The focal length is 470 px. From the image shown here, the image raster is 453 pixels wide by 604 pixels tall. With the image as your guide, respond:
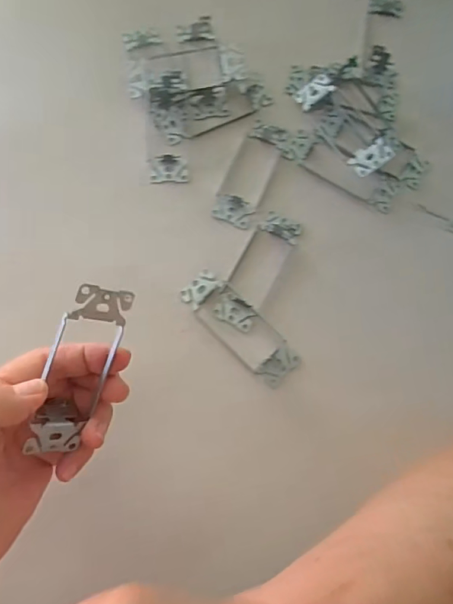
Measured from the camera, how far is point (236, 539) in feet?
1.108

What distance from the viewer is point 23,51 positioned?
0.416 meters

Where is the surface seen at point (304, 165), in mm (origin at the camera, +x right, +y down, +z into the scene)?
(69, -120, 413)

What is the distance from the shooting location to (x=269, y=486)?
0.343 m

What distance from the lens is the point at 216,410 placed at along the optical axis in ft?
1.193

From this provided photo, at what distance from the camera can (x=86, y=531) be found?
34.1 cm

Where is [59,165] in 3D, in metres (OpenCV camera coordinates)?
(-0.140, -0.114, 0.390)

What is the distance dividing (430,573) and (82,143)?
1.251 feet

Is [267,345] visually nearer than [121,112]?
Yes

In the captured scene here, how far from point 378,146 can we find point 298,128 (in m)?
0.074

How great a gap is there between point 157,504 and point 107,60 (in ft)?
1.237

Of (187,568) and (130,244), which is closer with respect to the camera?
(187,568)

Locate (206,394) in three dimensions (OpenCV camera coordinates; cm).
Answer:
(-1.6, 7.2, 36.7)

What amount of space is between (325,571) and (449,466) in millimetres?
100

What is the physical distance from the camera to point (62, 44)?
42.1 centimetres

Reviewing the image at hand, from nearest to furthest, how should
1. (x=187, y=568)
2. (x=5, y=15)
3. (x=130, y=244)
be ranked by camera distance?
1. (x=187, y=568)
2. (x=130, y=244)
3. (x=5, y=15)

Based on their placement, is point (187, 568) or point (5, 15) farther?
point (5, 15)

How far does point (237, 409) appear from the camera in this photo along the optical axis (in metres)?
0.360

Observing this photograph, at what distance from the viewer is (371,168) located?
392 mm

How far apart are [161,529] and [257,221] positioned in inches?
9.96

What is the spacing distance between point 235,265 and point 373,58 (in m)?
0.246

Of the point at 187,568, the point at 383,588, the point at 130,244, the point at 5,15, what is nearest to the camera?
the point at 383,588

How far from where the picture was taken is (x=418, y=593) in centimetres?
19.9
